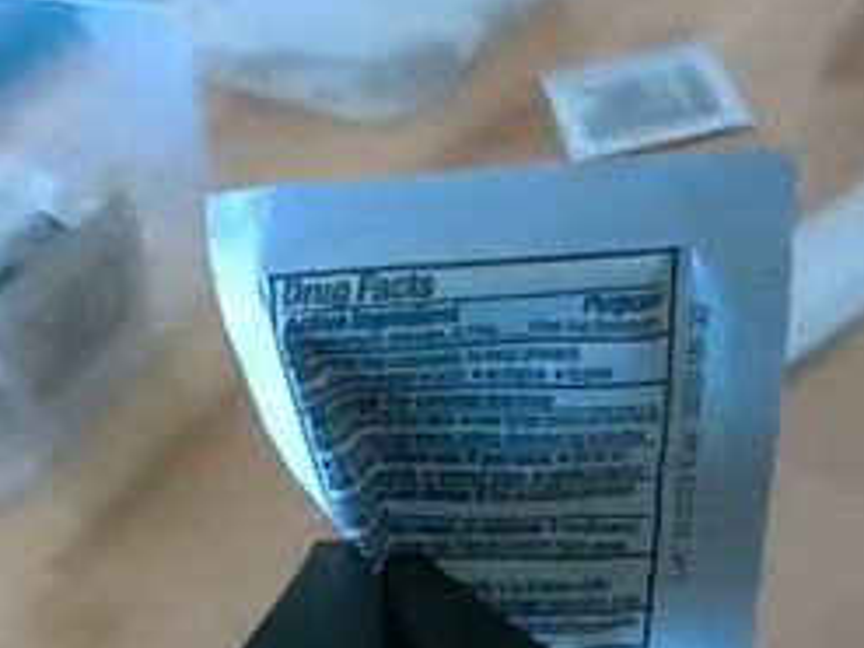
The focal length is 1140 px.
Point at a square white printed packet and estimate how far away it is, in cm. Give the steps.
Location: (536, 446)
Edges: (274, 443), (778, 443)
Size in pixels = 778 - 274 = 504 px
Actual size ~ 4.5 cm
Distance from the camera = focal length * actual size / size in pixels = 1140 * 4.5 / 504 = 10.2 cm
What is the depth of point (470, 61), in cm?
41.3
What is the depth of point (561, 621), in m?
0.11
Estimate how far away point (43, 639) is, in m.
0.27
